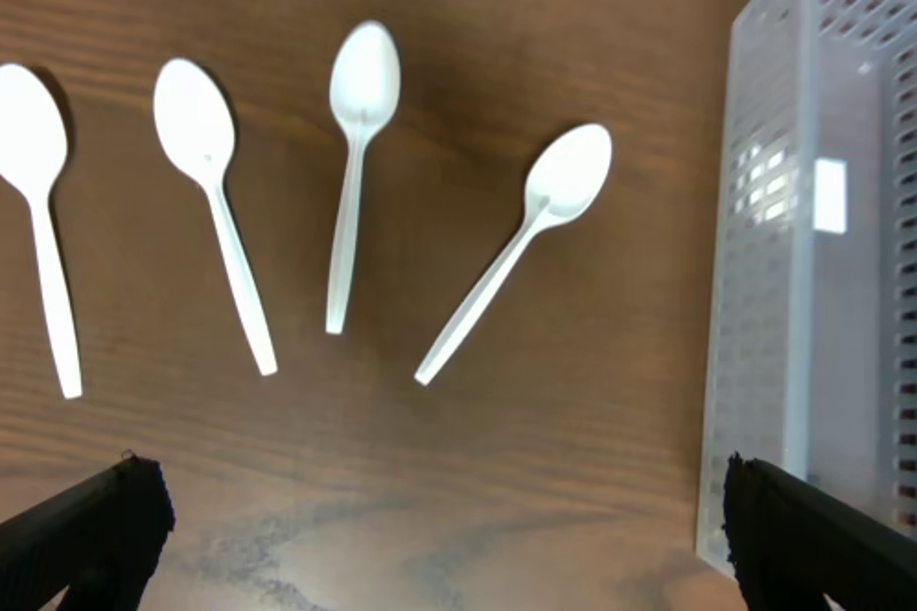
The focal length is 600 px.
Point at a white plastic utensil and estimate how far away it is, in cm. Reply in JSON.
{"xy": [23, 129], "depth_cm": 30.3}
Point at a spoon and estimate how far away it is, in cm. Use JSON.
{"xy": [571, 168], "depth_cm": 33.0}
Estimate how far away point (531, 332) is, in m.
0.320
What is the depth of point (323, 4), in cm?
34.4
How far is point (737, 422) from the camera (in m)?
0.287
